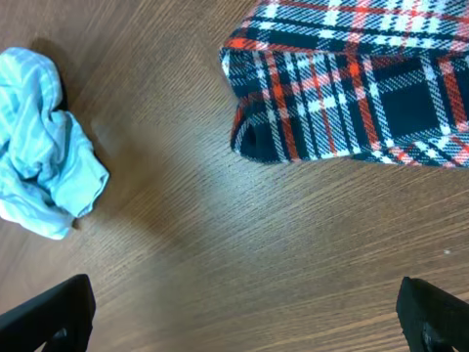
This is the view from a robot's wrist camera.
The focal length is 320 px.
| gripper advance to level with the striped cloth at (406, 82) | 7 centimetres |
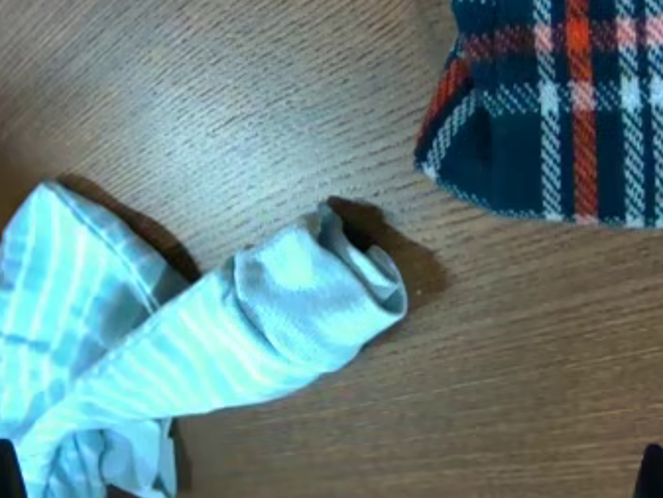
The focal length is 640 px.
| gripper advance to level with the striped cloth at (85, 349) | 13 centimetres |
